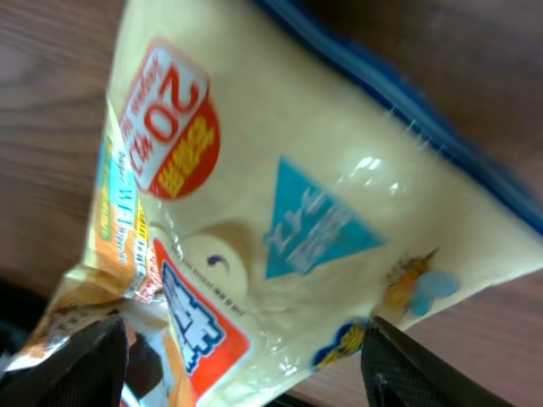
the packet located at (334,218) horizontal side vs hand: right
Wrist camera up/down from the gripper's centerline toward the packet located at (334,218): up
lens-to-packet located at (334,218) distance (m): 0.09
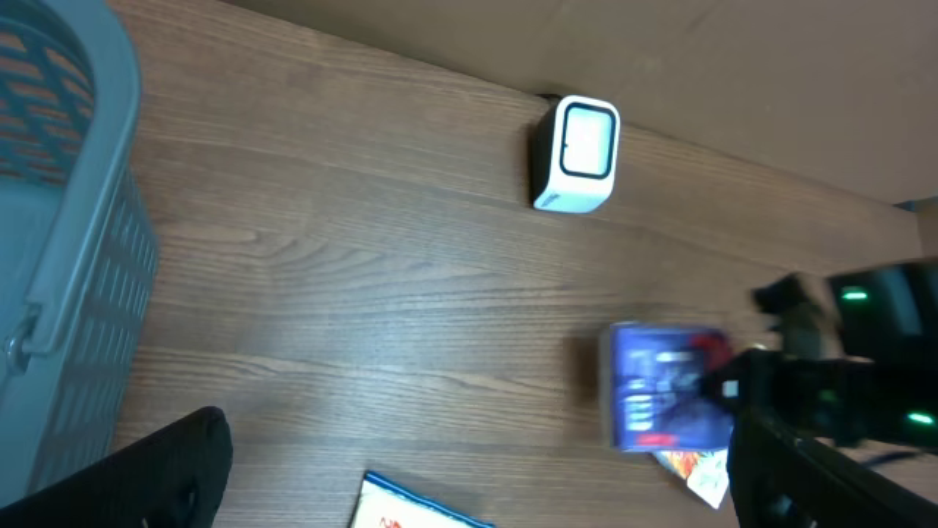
the basket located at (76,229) horizontal side vs hand: left
lens-to-basket distance (m): 0.20
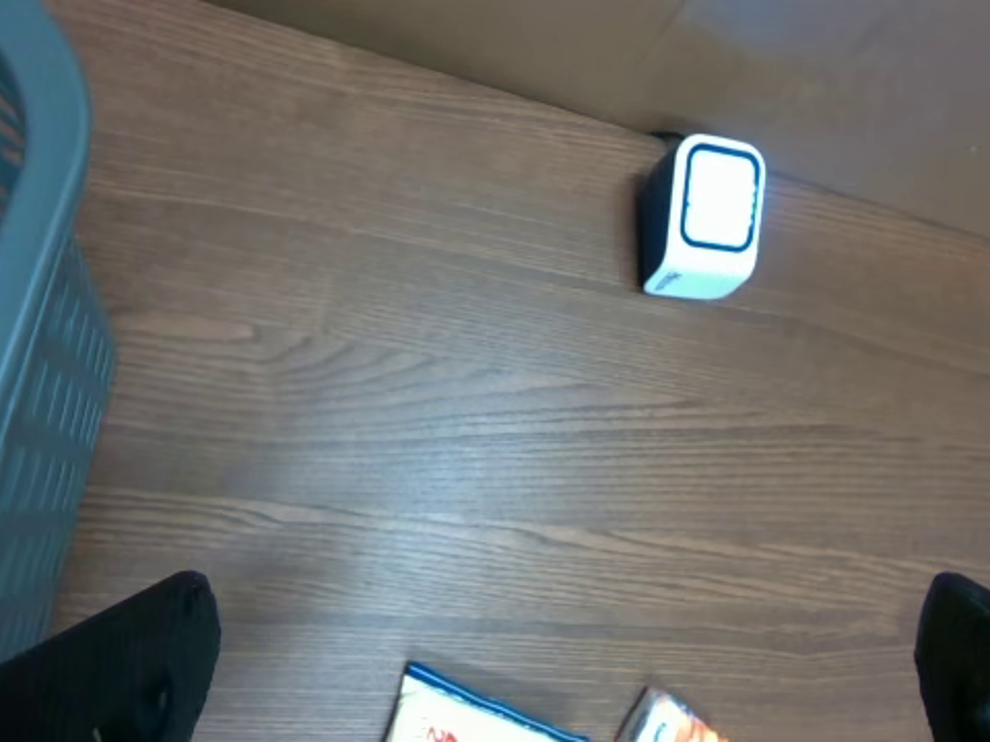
the basket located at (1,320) horizontal side vs hand: left
lens-to-basket distance (m): 0.20
